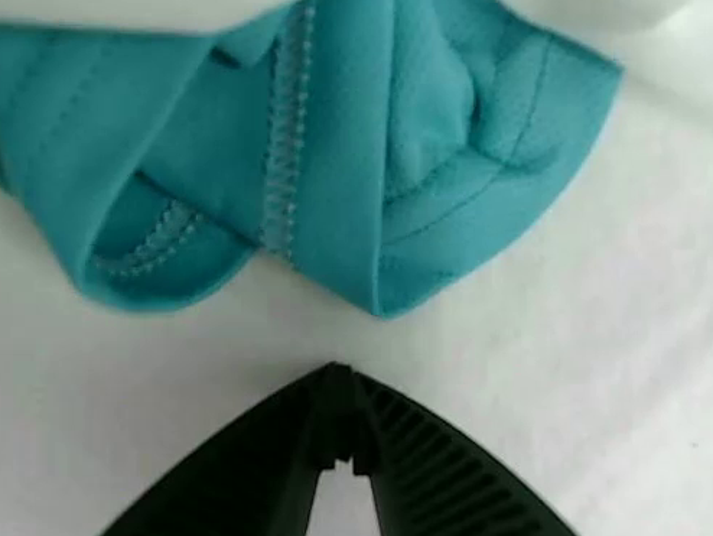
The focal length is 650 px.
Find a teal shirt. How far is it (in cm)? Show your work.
Pixel: (412, 133)
Endpoints: (4, 189), (613, 95)
Span in pixels = √((613 − 4)² + (189 − 95)²) = 616 px
Actual span ≈ 9.2 cm
Distance from the camera = focal length × actual span / span in pixels = 650 × 9.2 / 616 = 9.7 cm
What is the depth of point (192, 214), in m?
0.108
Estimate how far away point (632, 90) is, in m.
0.102
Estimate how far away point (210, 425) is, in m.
0.120
